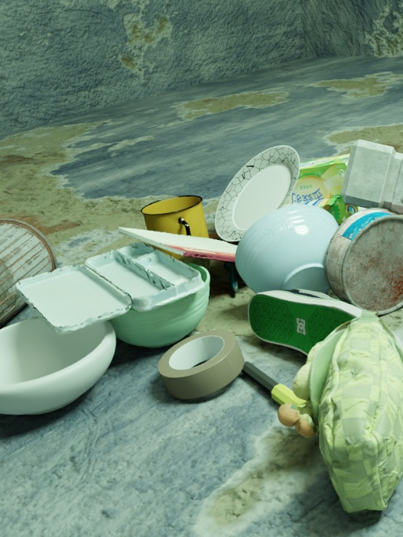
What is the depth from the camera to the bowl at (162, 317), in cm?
90.8
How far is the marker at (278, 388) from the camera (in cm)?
75.7
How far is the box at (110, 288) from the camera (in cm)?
86.9
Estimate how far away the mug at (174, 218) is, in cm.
114.9
